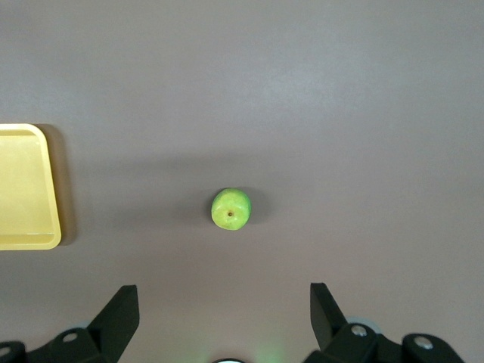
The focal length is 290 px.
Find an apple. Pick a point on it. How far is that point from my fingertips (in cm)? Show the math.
Where the fingertips would meet: pixel (224, 289), depth ~ 16.4 cm
Apple: pixel (231, 209), depth ~ 55.6 cm
Forward = object depth - fingertip depth = 55.6 - 16.4 = 39.2 cm
Right of the fingertips ~ -1.2 cm
Down from the fingertips ~ -1.0 cm
Distance = sqrt(forward**2 + right**2 + down**2) = sqrt(39.2**2 + (-1.2)**2 + (-1.0)**2) = 39.2 cm
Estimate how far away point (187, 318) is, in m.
0.685
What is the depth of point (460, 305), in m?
0.666
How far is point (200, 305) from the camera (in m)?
0.676
